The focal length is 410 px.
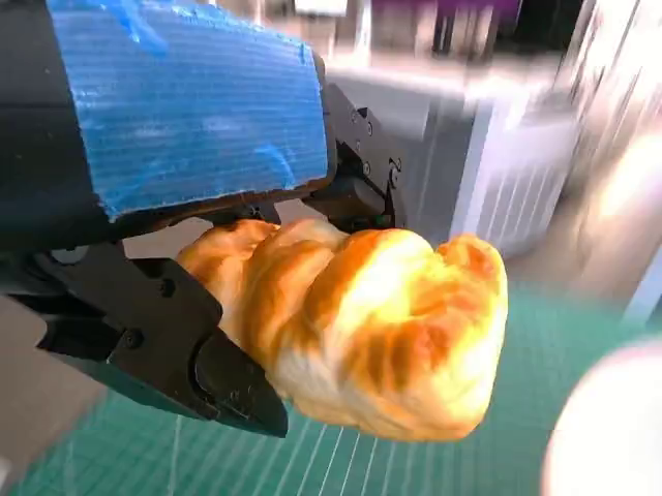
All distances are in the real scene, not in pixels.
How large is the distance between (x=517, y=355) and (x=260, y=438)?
0.570ft

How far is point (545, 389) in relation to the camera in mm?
245

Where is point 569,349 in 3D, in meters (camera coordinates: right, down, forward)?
(0.164, 0.068, 0.275)

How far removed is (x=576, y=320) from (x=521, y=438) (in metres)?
0.129

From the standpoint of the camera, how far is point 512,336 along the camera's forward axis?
28.4 centimetres

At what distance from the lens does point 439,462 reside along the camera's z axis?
201mm

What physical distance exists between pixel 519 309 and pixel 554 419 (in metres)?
0.099

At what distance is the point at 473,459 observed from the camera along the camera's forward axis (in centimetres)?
20.4

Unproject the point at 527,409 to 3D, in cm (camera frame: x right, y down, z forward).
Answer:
(11.3, 9.1, 23.1)

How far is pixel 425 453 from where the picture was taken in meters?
0.205

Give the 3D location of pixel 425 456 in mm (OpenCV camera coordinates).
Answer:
(48, 104, 204)

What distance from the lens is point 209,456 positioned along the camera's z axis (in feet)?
0.647

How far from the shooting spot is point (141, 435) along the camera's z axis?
0.670 feet

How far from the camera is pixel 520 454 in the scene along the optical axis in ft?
0.681

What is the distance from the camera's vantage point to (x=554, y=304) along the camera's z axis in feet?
1.042
